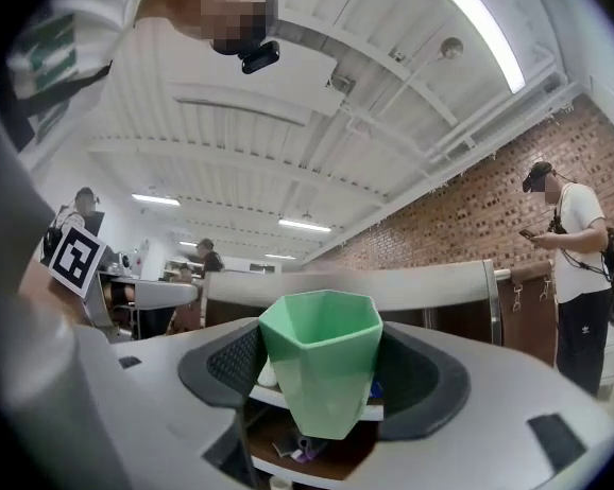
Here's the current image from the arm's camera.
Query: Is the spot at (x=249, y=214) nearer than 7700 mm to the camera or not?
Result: yes
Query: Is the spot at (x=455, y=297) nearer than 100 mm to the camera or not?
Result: no
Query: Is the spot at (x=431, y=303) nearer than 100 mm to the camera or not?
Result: no
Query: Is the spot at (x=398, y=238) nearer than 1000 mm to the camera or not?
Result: no
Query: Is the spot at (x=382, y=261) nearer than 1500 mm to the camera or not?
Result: no
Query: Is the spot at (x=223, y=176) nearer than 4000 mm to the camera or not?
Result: yes
